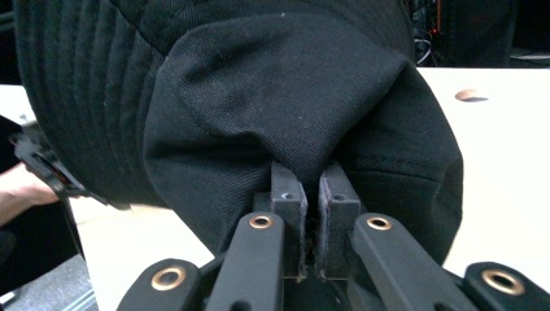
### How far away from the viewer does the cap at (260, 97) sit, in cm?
9.0 centimeters

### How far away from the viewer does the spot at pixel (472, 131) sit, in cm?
33.8 centimeters

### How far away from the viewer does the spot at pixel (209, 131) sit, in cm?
8.9 centimeters

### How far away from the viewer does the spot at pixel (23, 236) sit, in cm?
105.5 centimeters

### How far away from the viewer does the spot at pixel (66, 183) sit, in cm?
29.8 centimeters

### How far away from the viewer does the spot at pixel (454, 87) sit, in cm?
42.9 centimeters

